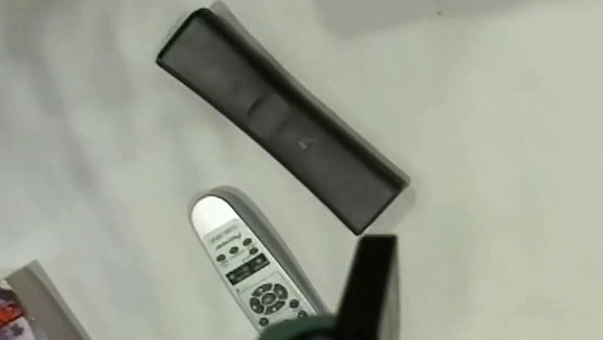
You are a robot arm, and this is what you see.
range the can at x=301, y=157 to the spot at x=191, y=195 ... Not found
the black remote bar at x=282, y=122 depth ... 0.598 m
estimated depth of the spot at x=24, y=71 ... 0.662 m
